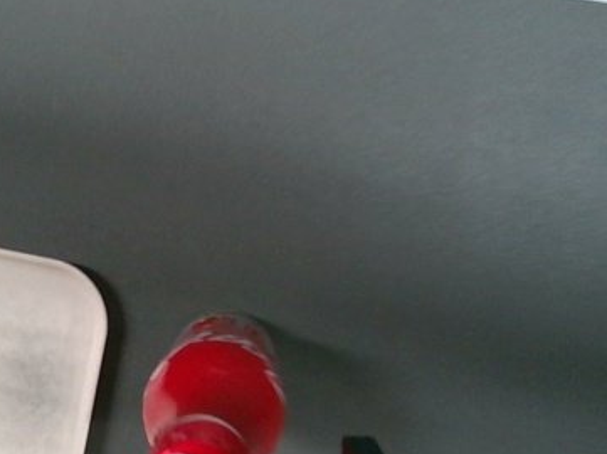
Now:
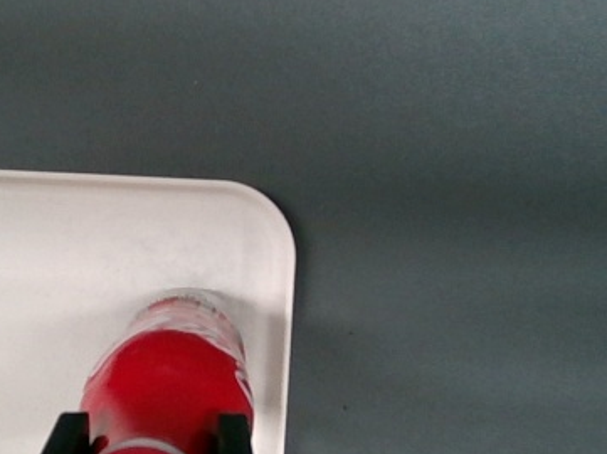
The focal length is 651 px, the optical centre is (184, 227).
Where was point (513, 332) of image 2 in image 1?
[295, 427]
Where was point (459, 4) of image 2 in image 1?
[286, 132]
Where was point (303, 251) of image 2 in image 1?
[121, 328]
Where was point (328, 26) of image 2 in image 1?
[170, 136]
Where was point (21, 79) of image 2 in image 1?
out of view
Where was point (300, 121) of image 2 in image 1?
[134, 215]
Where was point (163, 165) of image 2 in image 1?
[13, 236]
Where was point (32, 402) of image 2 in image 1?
out of view
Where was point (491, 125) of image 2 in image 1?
[300, 242]
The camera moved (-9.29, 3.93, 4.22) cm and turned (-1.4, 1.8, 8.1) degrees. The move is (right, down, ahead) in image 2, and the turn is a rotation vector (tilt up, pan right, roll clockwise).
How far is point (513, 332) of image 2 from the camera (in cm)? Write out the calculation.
Same point in image 1: (295, 427)
Lens distortion: small
Without the rotation = (295, 427) rotated by (1.4, -1.8, -8.1) degrees = (299, 393)
Parallax in x = 299 − 513 = -214 px
Pixels from centre = 299 − 184 = 115 px
Depth = (focal length × move right − pixels from centre × move ahead) / parallax = (651 × (-9.29) − 115 × 4.22) / (-214) = (-6047.79 − 485.3) / (-214) = -6533.09 / (-214) = 30.5 cm
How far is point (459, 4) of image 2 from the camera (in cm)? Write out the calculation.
Same point in image 1: (286, 132)
Lens distortion: small
Without the rotation = (286, 132) rotated by (1.4, -1.8, -8.1) degrees = (250, 104)
Parallax in x = 250 − 459 = -209 px
Pixels from centre = 250 − 184 = 66 px
Depth = (focal length × move right − pixels from centre × move ahead) / parallax = (651 × (-9.29) − 66 × 4.22) / (-209) = (-6047.79 − 278.52) / (-209) = -6326.31 / (-209) = 30.3 cm
